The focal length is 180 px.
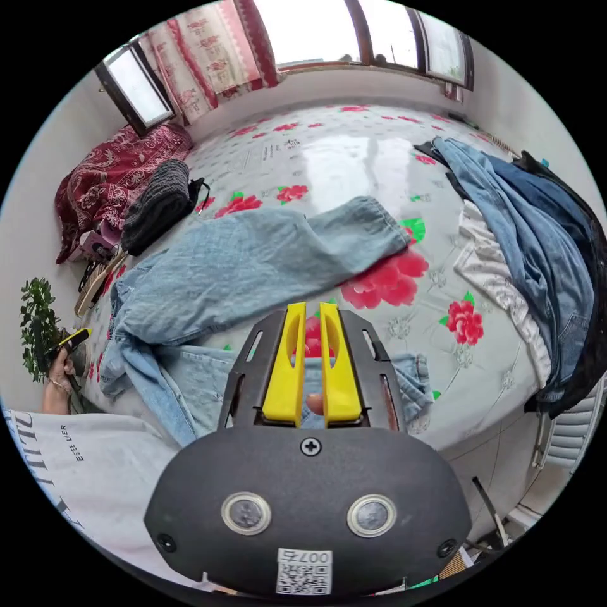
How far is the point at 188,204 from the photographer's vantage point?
49.5cm

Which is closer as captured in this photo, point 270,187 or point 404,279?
point 404,279

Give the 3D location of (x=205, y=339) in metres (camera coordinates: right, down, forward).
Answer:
(-0.200, 0.059, 0.319)

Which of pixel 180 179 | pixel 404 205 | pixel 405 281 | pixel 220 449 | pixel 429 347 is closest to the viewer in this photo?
pixel 220 449

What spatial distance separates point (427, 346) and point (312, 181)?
1.619 ft

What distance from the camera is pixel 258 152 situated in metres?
0.599

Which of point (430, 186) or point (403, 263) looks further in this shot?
point (430, 186)

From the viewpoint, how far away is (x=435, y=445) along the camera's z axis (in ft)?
0.583

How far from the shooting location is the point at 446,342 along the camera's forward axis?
0.228m

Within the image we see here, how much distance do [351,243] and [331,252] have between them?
0.043 metres

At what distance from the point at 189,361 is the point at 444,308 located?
48.4 centimetres

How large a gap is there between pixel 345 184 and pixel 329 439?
519 millimetres

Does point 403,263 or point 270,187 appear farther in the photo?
point 270,187

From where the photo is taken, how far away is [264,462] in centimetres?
4.0

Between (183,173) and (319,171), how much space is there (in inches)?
21.35

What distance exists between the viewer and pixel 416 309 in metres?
0.258

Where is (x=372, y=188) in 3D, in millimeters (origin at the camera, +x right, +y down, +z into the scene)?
(174, -312, 376)

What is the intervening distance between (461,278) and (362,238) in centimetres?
20.9

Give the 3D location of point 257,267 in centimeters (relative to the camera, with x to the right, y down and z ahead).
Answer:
(-9.2, -7.9, 32.5)

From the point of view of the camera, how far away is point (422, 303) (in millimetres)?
259

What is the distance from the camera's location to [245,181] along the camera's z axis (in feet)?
1.651

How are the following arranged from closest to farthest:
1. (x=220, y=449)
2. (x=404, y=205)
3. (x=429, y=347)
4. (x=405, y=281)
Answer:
1. (x=220, y=449)
2. (x=429, y=347)
3. (x=405, y=281)
4. (x=404, y=205)

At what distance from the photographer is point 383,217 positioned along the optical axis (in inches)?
11.94
